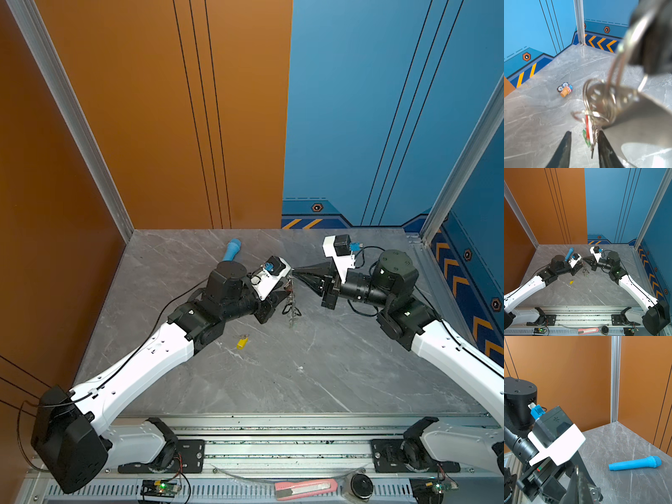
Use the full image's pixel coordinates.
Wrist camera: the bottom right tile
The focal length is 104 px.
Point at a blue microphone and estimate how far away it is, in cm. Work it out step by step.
Pixel: (634, 463)
Edge pixels: (608, 464), (661, 461)
Size in pixels = √((661 − 608)² + (464 − 461)²) = 53 px
Actual size ≈ 23.3 cm
Distance = focal length × actual size / size in pixels = 104 × 23.3 / 53 = 45.7 cm
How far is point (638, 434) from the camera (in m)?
0.691
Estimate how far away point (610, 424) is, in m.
0.858
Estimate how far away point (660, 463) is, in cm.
46.5
